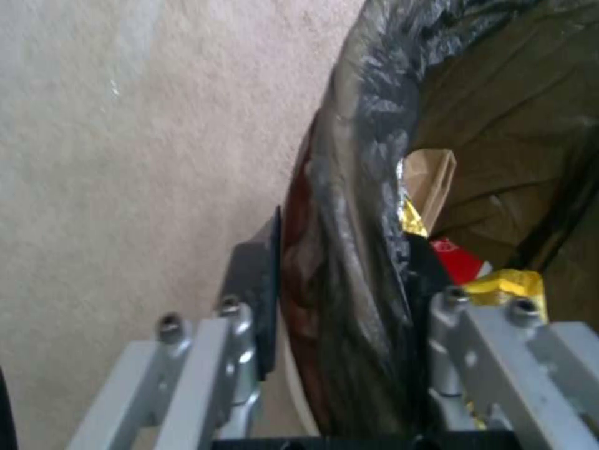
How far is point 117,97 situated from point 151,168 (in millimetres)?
86

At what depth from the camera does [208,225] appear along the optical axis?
15.86 inches

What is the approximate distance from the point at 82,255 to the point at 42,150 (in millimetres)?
108

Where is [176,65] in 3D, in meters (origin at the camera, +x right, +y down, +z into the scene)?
(-0.175, -0.172, 0.430)

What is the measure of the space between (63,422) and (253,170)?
311 mm

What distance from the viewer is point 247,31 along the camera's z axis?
0.477m

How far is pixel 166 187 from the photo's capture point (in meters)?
0.394

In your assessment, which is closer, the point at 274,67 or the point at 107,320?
the point at 107,320

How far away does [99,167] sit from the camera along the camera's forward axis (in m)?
0.373

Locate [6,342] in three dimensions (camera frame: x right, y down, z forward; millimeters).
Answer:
(-306, 91, 313)

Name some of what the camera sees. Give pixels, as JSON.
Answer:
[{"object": "brown paper bag", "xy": [430, 180]}]

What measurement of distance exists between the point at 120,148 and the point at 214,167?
118 millimetres

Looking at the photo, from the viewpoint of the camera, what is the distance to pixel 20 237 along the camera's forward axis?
0.335 metres

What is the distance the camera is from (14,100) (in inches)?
14.00

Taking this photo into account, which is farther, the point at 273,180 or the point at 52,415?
the point at 273,180

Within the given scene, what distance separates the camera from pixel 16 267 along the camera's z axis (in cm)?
32.8

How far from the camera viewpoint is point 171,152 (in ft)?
1.328
